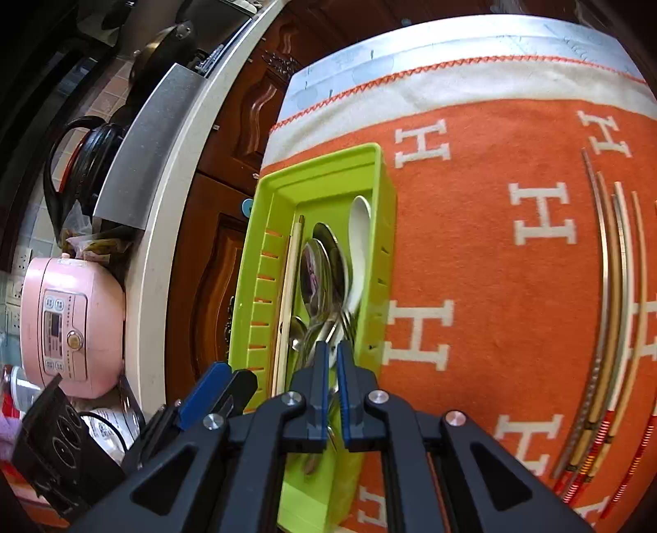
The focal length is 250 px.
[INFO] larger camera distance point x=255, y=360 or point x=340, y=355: Point x=255, y=360
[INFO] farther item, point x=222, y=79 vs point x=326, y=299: Point x=222, y=79
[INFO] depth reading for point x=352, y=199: 18.0 cm
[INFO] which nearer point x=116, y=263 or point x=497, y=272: Point x=497, y=272
